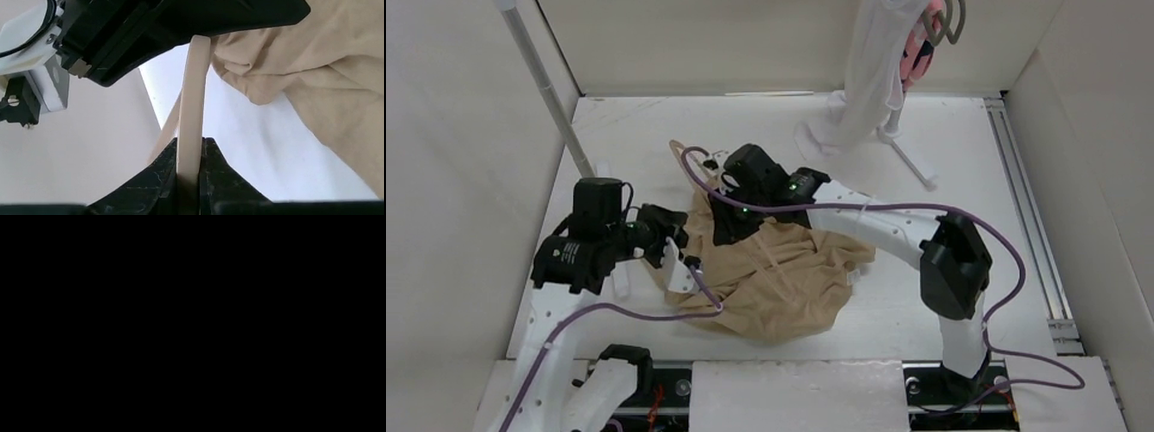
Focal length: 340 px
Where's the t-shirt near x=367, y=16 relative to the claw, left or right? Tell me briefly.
Right, as far as I can tell.
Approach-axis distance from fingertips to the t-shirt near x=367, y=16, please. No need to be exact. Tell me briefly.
The t-shirt near x=367, y=16: 136 millimeters.
